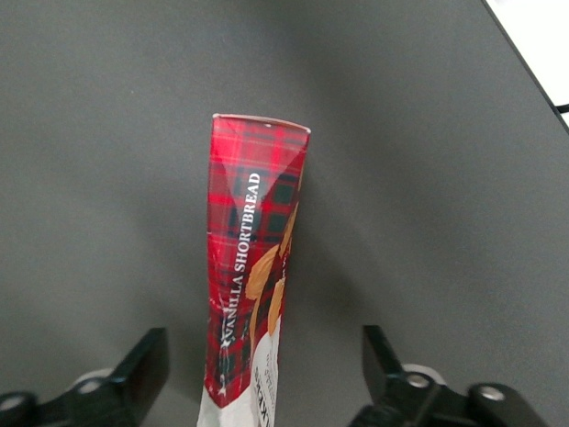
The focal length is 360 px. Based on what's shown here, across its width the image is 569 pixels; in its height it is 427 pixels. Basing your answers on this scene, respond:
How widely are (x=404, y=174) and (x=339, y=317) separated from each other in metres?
0.11

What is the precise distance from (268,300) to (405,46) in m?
0.20

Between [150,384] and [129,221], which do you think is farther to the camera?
[129,221]

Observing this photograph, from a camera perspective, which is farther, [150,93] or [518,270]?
[518,270]

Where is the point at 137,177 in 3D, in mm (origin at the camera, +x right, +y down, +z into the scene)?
(-102, -25, 247)

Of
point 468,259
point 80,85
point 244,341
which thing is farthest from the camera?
point 468,259

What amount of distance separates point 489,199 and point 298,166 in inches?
6.96

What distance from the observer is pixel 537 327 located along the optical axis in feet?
0.88

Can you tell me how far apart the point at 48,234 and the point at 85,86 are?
105mm

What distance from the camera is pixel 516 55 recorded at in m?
0.25

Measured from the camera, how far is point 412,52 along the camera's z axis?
246 millimetres

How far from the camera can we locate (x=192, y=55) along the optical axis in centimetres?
24.1

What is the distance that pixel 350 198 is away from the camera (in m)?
0.25

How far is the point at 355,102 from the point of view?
24.8cm

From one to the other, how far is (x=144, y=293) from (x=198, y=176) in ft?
0.30

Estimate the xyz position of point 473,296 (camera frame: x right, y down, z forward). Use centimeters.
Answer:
(14.2, 6.2, 26.4)

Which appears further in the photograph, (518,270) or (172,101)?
(518,270)

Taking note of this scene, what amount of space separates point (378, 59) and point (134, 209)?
0.20 meters

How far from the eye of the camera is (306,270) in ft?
0.85

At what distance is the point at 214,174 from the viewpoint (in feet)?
0.49

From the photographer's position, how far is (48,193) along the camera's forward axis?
246 mm

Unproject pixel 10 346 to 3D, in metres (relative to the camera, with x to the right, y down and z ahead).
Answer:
(-0.197, 0.096, 0.256)

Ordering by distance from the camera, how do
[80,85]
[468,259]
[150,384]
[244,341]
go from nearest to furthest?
[150,384]
[244,341]
[80,85]
[468,259]
